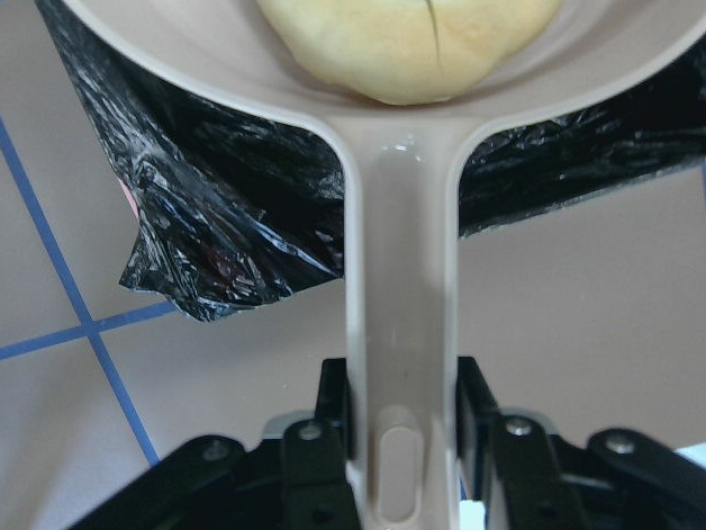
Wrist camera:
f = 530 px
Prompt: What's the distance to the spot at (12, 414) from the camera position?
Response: 43.2 cm.

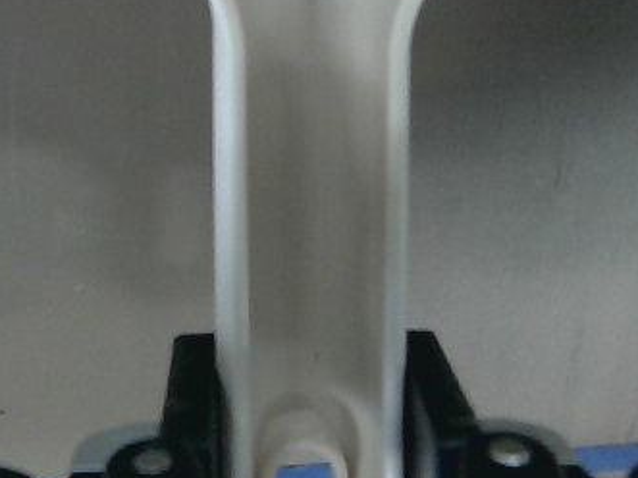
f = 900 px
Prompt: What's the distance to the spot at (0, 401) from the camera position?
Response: 23.8 cm.

